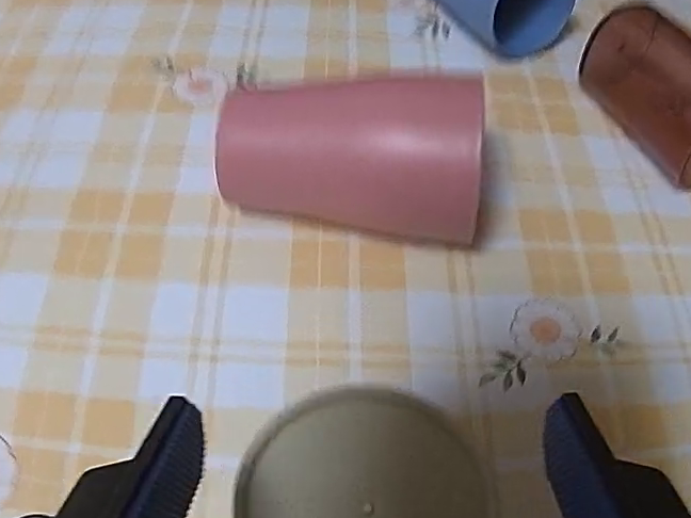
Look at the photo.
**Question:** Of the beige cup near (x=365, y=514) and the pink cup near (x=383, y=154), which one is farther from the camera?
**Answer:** the pink cup

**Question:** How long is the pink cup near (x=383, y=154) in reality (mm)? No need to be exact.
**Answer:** roughly 104 millimeters

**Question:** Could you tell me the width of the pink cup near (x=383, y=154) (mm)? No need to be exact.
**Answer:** roughly 59 millimeters

